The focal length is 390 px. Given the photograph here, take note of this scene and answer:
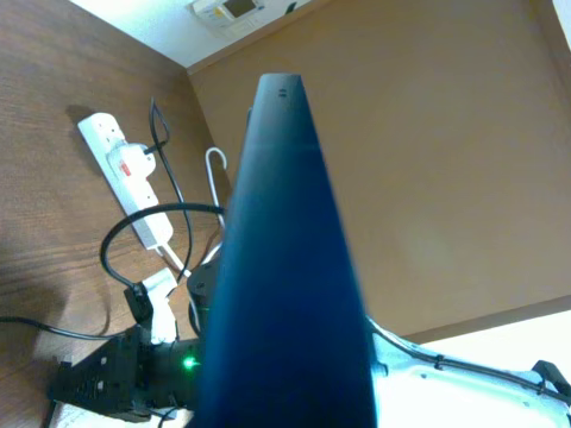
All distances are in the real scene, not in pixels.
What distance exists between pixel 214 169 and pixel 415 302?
1.871ft

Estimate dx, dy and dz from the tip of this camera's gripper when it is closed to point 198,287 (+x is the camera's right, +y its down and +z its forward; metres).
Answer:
(-0.069, 0.025, 0.218)

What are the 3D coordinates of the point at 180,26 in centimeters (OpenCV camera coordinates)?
(-22.2, -39.5, 81.0)

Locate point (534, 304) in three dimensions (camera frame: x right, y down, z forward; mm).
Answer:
(543, 198, 837)

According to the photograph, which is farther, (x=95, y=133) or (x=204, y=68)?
(x=204, y=68)

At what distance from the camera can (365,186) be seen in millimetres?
912

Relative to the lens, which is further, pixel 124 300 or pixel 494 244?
pixel 494 244

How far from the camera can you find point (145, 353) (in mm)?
342

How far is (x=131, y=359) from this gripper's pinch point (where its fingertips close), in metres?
0.278

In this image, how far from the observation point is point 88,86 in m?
0.585

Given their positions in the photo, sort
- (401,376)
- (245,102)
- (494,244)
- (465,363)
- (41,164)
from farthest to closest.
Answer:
(245,102), (494,244), (41,164), (465,363), (401,376)

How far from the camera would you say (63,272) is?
1.375ft

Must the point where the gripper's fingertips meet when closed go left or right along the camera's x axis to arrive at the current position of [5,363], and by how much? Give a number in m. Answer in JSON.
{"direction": "left", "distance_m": 0.242}

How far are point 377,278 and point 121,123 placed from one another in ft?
2.103

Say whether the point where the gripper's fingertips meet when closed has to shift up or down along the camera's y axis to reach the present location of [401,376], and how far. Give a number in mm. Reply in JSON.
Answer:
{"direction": "down", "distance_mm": 101}

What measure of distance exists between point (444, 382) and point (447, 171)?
24.92 inches

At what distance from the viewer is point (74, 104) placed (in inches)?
21.15

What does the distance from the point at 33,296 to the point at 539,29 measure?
1.010 m

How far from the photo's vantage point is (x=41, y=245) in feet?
1.331

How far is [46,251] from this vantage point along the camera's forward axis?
410 millimetres

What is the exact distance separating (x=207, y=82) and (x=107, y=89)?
0.405m

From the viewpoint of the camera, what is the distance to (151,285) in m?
0.405

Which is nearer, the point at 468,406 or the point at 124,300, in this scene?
the point at 468,406

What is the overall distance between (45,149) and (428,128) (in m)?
0.745

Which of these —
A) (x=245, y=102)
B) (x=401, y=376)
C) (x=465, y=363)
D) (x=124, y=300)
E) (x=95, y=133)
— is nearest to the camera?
(x=401, y=376)

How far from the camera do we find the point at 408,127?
88.1cm

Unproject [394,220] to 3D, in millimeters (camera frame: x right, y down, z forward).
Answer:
(253, 15, 900)
